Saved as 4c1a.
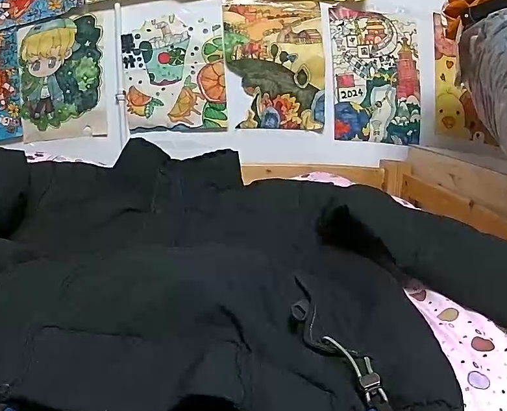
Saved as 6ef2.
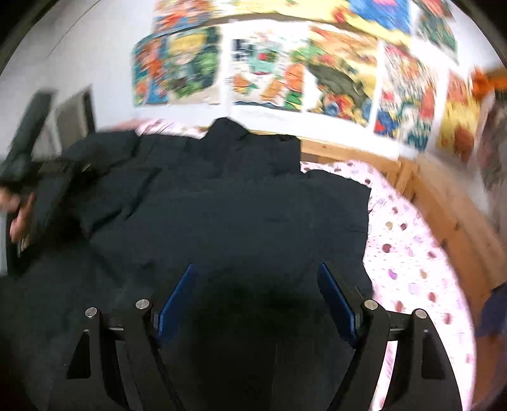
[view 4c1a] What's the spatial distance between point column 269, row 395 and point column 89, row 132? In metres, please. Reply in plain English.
1.019 m
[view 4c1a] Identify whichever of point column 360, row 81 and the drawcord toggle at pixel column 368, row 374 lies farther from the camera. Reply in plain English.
Looks like point column 360, row 81.
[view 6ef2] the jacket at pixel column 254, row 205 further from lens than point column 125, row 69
no
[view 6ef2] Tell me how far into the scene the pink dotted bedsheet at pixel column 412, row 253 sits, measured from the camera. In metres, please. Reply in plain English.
Its depth is about 0.267 m.
